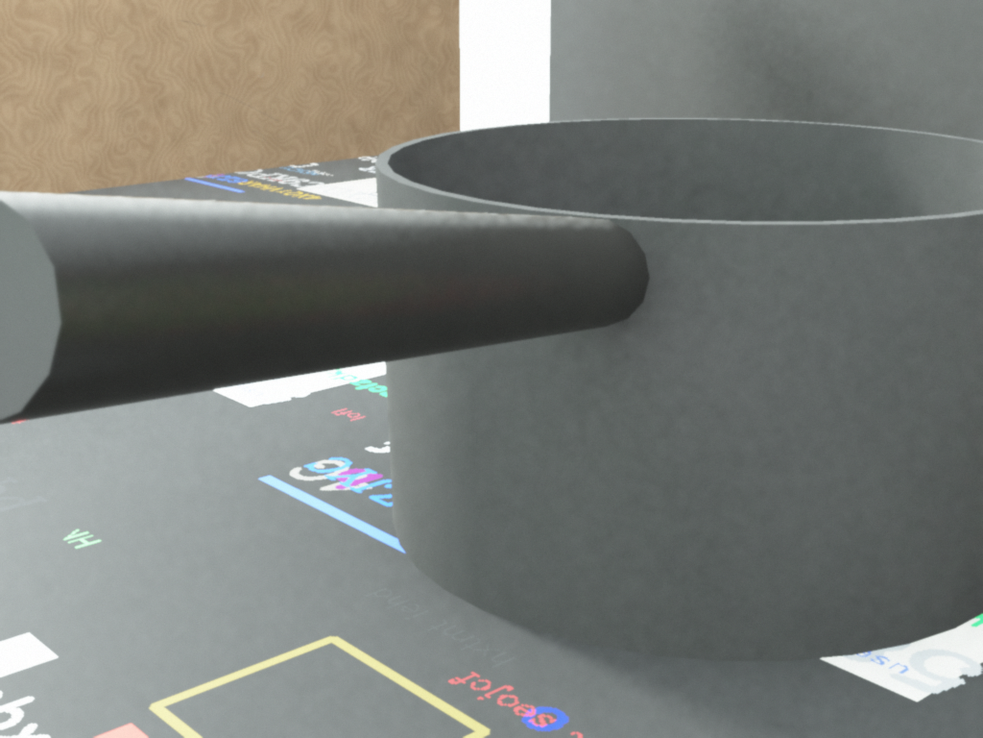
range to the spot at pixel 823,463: 288 millimetres.
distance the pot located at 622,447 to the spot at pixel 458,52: 787 millimetres.
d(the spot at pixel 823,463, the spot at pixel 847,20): 690 millimetres.
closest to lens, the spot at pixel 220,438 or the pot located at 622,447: The pot located at 622,447.
